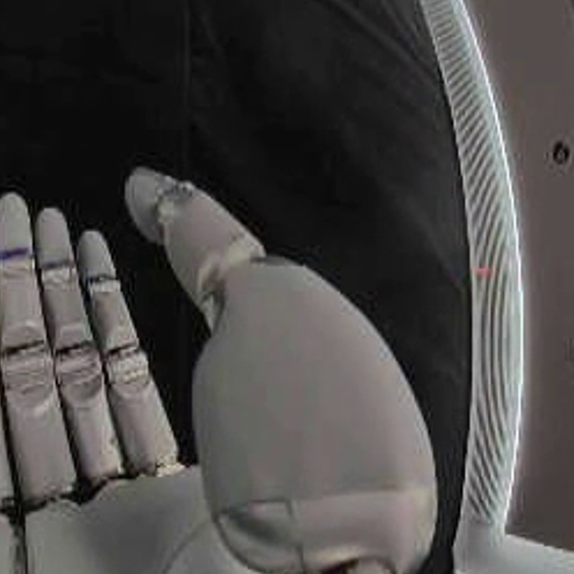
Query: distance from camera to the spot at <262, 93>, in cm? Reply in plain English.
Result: The range from the camera to the spot at <262, 93> is 75.1 cm.
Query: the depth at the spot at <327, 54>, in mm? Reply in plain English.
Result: Relative to the camera, the spot at <327, 54> sits at a depth of 943 mm.
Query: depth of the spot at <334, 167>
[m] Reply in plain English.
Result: Relative to the camera, the spot at <334, 167> sits at a depth of 0.877 m.
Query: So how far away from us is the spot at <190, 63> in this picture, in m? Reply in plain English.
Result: The distance between the lens and the spot at <190, 63> is 0.623 m.
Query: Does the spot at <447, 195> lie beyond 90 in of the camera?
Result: no
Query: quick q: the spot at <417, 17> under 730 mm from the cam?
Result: no
